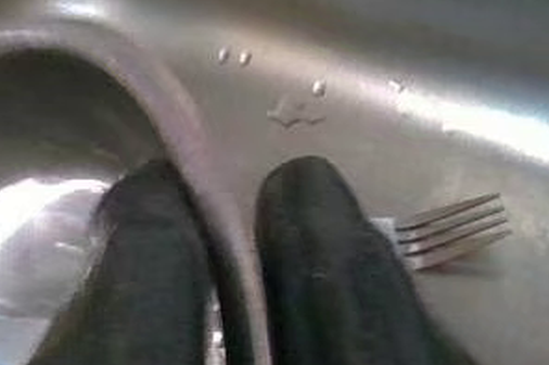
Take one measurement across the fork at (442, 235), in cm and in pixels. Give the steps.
Actual size ≈ 2.1 cm
Endpoints: (437, 208), (449, 263)
Apparent size = √((449 − 437)² + (263 − 208)²) = 56 px
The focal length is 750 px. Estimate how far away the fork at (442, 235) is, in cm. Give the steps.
Distance = focal length × actual size / apparent size = 750 × 2.1 / 56 = 28.1 cm
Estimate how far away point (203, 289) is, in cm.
7.1
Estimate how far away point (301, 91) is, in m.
0.310
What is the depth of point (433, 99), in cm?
28.3
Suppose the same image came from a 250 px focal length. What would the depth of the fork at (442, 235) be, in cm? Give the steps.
Distance = focal length × actual size / apparent size = 250 × 2.1 / 56 = 9.4 cm
